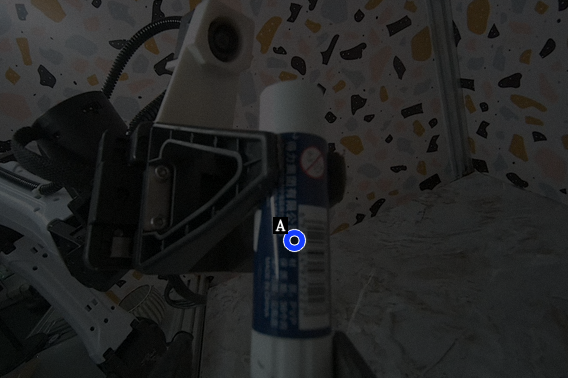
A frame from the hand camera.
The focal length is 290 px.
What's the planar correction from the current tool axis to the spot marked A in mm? right 11 mm / up 36 mm
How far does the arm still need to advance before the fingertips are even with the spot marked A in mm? 7 mm
